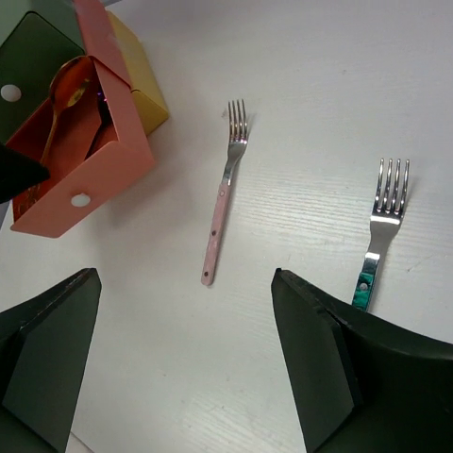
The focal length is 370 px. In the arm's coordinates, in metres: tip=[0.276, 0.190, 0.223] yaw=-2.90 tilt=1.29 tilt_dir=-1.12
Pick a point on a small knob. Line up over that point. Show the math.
Small knob: at (9, 92)
Where the gripper would land: (341, 325)
Error right in the image ≈ -0.270 m
Error up in the image ≈ 0.255 m
Image right, in the arm's axes = (cos(yaw), sin(yaw)) = (cos(-2.90), sin(-2.90)) = (-0.971, -0.239)
Image up, in the arm's axes = (-sin(yaw), cos(yaw)) = (0.239, -0.971)
Move = error right × image right + error up × image up = -0.270 × (-0.971, -0.239) + 0.255 × (0.239, -0.971) = (0.323, -0.183) m
Target = tip + move = (0.276, 0.190) + (0.323, -0.183) = (0.599, 0.007) m
Distance to move = √(0.323² + (-0.183)²) = 0.371 m
Lined up to begin with (within 0.02 m)? 0.371 ≥ 0.02, so no
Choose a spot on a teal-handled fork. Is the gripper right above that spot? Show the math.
Teal-handled fork: at (389, 207)
Where the gripper would land: (341, 325)
Error right in the image ≈ 0.054 m
Error up in the image ≈ 0.095 m
Image right, in the arm's axes = (cos(yaw), sin(yaw)) = (cos(-2.90), sin(-2.90)) = (-0.971, -0.239)
Image up, in the arm's axes = (-sin(yaw), cos(yaw)) = (0.239, -0.971)
Move = error right × image right + error up × image up = 0.054 × (-0.971, -0.239) + 0.095 × (0.239, -0.971) = (-0.030, -0.105) m
Target = tip + move = (0.276, 0.190) + (-0.030, -0.105) = (0.246, 0.085) m
Distance to move = √((-0.030)² + (-0.105)²) = 0.109 m
Lined up (within 0.02 m)? 0.109 ≥ 0.02, so no
